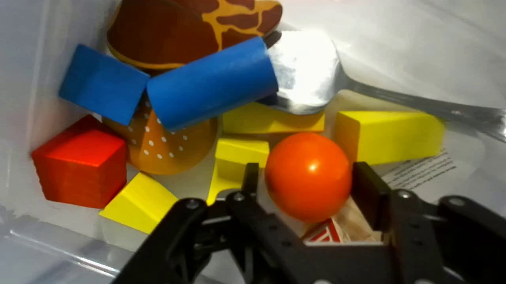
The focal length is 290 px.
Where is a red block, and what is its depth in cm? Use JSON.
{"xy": [80, 161], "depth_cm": 14.4}
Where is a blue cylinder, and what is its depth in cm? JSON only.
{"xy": [225, 80], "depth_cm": 13.1}
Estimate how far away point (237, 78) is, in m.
0.132
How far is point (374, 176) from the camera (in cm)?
14.3
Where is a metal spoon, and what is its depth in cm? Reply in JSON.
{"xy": [311, 75], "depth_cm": 15.5}
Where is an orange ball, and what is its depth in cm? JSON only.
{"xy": [308, 168], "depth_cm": 14.9}
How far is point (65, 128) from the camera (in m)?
0.157
